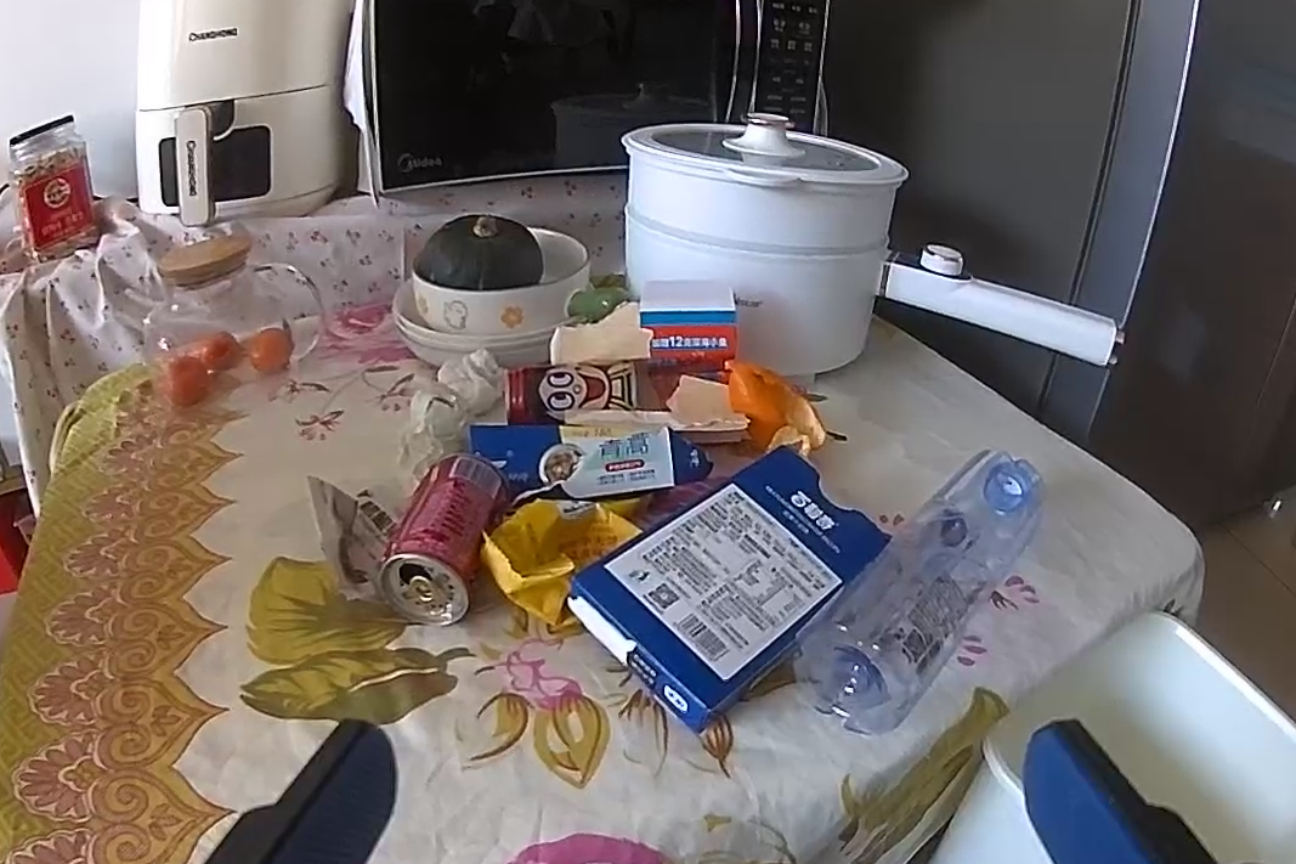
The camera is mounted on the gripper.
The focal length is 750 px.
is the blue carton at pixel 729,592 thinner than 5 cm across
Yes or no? No
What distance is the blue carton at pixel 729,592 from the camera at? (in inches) Around 13.9 in.
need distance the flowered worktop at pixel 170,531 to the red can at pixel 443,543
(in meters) About 0.227 m.
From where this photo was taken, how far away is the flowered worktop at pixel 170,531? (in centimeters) I'd say 39.5 cm.
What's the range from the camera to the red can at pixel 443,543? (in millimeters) 346 mm, roughly.
